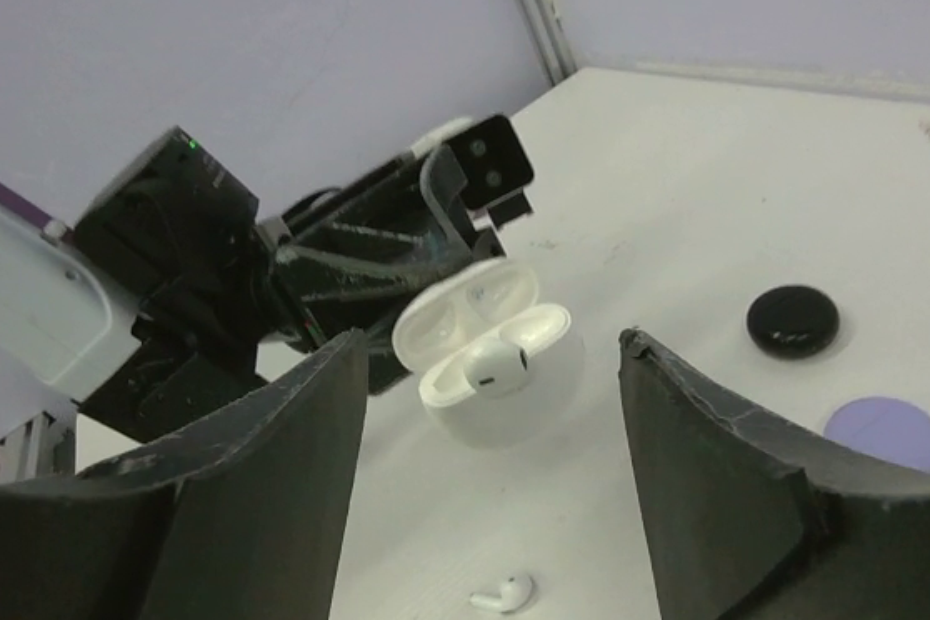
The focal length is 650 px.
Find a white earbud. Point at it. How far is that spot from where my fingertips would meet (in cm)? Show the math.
Where the fingertips would meet: pixel (493, 342), depth ≈ 14.9 cm
White earbud: pixel (514, 592), depth ≈ 30.8 cm
Ahead = object depth - fingertip depth = 30.8 - 14.9 = 15.9 cm
Right of the fingertips ≈ 0.8 cm
Down from the fingertips ≈ 13.7 cm
Total distance = sqrt(ahead^2 + right^2 + down^2) = sqrt(15.9^2 + 0.8^2 + 13.7^2) = 21.0 cm
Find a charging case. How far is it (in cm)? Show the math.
Location: (489, 300)
Edges: (452, 277), (536, 432)
Size in pixels = sqrt((536 - 452)^2 + (432 - 277)^2) = 176 px
True size ≈ 4.8 cm
Distance = focal length * true size / size in pixels = 650 * 4.8 / 176 = 17.7 cm
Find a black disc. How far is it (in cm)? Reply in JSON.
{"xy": [792, 320], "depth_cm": 36.0}
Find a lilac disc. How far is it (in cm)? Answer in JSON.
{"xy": [885, 429], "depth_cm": 28.6}
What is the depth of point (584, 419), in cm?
38.5
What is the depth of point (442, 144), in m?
0.289
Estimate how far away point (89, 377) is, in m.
0.296
